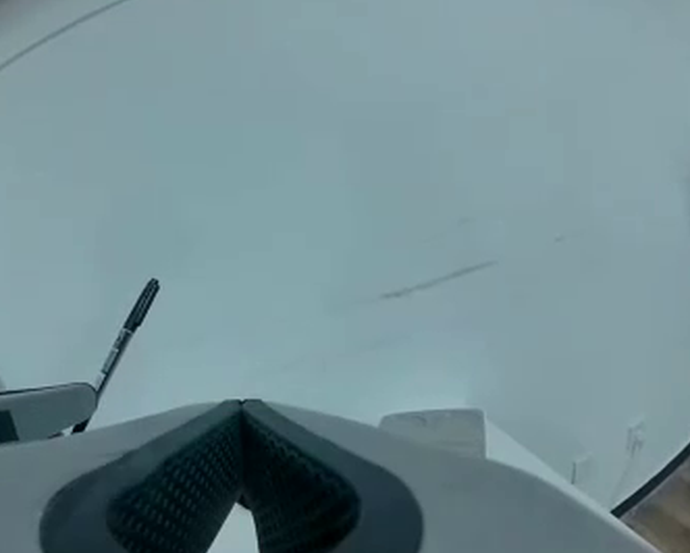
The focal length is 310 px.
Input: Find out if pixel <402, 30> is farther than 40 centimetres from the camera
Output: yes
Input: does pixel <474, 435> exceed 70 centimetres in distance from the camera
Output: no
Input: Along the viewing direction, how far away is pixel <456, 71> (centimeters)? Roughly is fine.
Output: about 78 centimetres
